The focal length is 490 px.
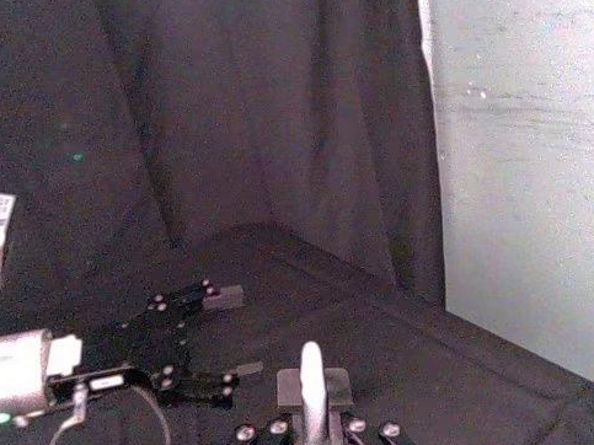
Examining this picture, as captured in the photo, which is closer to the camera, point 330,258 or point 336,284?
point 336,284

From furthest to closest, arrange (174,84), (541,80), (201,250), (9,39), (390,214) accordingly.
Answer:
(390,214)
(201,250)
(174,84)
(541,80)
(9,39)

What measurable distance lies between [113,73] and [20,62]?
0.125 m

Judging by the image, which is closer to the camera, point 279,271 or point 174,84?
point 279,271

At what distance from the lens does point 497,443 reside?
1.262 ft

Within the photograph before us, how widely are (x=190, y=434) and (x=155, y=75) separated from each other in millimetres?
529

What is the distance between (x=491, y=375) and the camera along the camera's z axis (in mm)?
448

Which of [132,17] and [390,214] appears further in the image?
[390,214]

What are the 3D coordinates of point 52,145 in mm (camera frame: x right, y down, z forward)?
(-362, -114, 697)

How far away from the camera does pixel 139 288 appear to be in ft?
2.365

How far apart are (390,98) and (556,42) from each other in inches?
10.40

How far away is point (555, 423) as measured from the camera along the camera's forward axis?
15.41 inches

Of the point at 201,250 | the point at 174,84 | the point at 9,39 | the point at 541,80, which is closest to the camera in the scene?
the point at 9,39

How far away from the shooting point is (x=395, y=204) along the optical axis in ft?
2.961

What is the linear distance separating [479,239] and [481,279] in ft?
0.266

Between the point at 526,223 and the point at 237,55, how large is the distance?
1.760ft

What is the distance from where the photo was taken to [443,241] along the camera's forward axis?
946mm

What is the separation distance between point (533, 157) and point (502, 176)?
6.4 centimetres

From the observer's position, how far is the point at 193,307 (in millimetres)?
406

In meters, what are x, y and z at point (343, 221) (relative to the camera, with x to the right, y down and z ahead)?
(0.088, -0.002, 0.929)

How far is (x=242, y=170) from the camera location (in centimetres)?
85.5

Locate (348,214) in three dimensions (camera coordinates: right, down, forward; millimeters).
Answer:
(97, -16, 926)

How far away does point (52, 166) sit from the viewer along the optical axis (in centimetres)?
70.6
